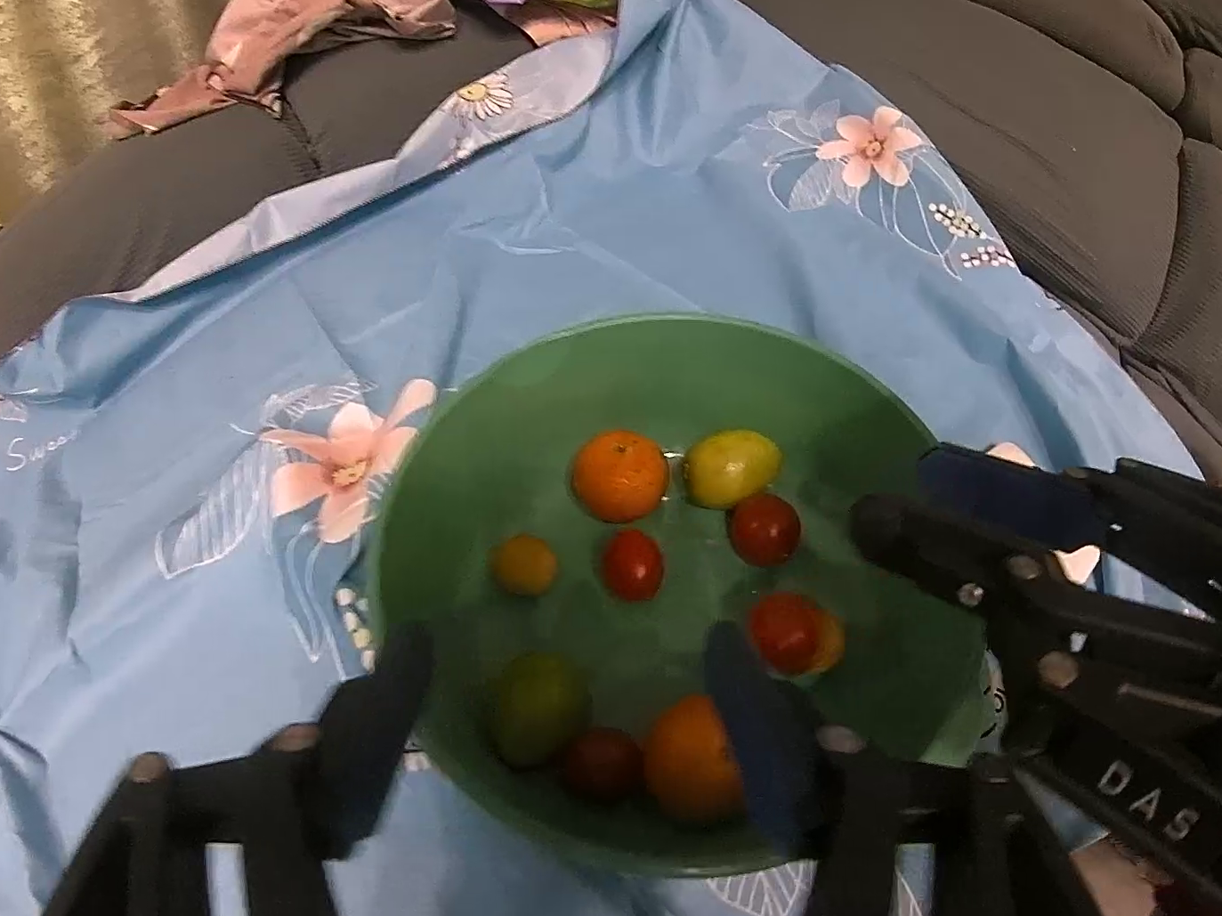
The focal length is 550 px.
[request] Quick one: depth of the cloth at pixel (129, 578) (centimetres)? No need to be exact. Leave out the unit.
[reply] 22
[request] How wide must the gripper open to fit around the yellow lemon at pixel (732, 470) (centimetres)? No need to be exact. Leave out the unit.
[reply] 3
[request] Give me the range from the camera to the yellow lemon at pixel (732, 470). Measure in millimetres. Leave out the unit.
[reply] 229
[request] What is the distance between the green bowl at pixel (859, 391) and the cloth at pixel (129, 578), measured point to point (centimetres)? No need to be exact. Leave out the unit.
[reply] 37
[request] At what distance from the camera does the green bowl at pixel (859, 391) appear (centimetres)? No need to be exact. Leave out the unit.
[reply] 19
